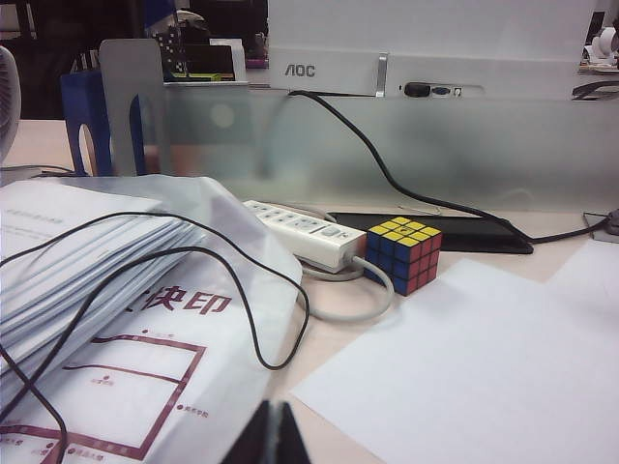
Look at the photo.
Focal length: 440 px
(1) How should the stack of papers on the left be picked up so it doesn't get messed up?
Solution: Support it from underneath, keeping it level
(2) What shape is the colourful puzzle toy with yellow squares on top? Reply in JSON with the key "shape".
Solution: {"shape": "cube"}
(3) How far does the camera sit from the power strip @ (302, 233)?
Solution: The power strip @ (302, 233) sits about 49.2 centimetres away.
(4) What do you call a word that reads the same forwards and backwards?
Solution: A palindrome
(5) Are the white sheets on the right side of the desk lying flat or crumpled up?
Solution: The white sheets are lying flat on the desk.
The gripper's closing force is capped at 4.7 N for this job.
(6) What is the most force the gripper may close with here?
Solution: The gripper may close with at most 4.7 N.
